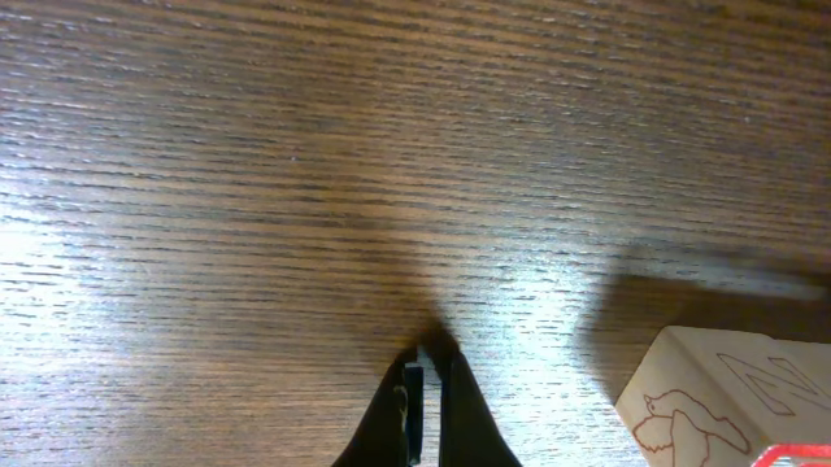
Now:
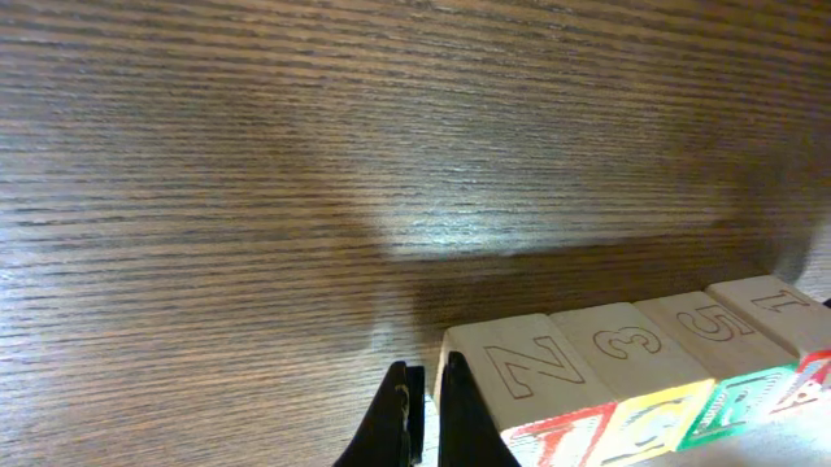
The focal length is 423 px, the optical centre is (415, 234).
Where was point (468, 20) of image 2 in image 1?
[754, 27]
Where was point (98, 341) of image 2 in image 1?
[326, 316]
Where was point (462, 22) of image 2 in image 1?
[747, 30]
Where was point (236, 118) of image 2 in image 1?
[506, 115]
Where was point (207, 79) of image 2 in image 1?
[491, 76]
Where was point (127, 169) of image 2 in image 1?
[400, 156]
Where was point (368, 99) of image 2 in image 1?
[631, 105]
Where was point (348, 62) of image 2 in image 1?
[623, 67]
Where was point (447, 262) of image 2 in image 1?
[659, 281]
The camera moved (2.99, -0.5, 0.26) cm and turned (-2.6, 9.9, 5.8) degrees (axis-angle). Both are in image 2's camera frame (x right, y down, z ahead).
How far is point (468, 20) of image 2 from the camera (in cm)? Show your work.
Same point in image 1: (754, 27)
Lens distortion: small
With the camera's turn undone = (754, 27) rotated by (2.6, -9.9, -5.8) degrees = (633, -1)
Disparity in x = 633 - 468 = 165 px
Pixels from centre = 633 - 415 = 218 px
Depth = (focal length · move right - pixels from centre · move ahead) / disparity = (423 · 2.99 - 218 · 0.26) / 165 = (1264.77 - 56.68) / 165 = 1208.09 / 165 = 7.3 cm
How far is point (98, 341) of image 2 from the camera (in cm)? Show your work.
Same point in image 1: (326, 316)
Lens distortion: small
With the camera's turn undone = (326, 316) rotated by (2.6, -9.9, -5.8) degrees = (256, 313)
Disparity in x = 256 - 98 = 158 px
Pixels from centre = 256 - 415 = -159 px
Depth = (focal length · move right - pixels from centre · move ahead) / disparity = (423 · 2.99 - (-159) · 0.26) / 158 = (1264.77 - (-41.34)) / 158 = 1306.11 / 158 = 8.3 cm
